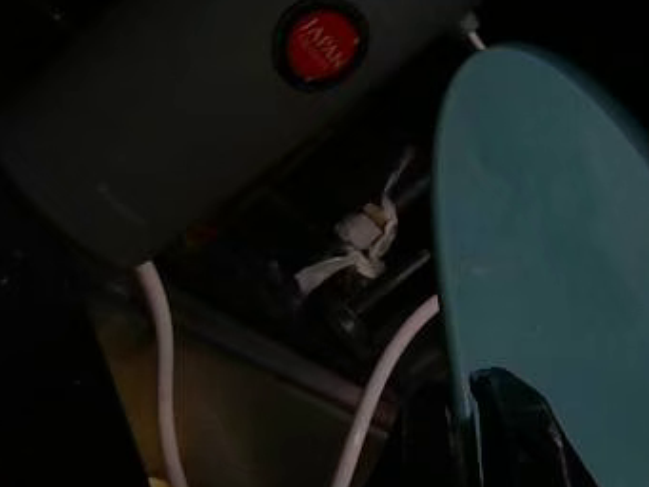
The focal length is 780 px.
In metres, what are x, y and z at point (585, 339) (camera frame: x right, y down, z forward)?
(0.066, 0.024, 0.188)

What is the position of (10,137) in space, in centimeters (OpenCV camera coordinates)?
(-14.8, -5.0, 38.1)

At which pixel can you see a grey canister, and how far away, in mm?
[238, 59], 362 mm

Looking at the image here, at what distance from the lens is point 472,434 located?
9.1 centimetres

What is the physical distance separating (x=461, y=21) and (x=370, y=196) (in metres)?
0.238

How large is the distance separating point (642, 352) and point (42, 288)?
250 mm

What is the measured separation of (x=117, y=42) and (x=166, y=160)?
5.9 cm

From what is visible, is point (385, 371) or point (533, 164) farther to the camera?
point (385, 371)

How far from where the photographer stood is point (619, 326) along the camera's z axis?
190 millimetres

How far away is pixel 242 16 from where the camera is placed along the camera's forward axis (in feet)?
1.169

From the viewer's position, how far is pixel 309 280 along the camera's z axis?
0.589m

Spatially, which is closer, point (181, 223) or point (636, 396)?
point (636, 396)

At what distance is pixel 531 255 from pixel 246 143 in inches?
8.81

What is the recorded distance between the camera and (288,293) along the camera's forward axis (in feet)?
2.028

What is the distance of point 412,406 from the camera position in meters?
0.097

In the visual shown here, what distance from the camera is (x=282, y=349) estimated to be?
0.609m

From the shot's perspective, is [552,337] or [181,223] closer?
[552,337]

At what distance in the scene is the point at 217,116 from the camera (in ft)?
1.226
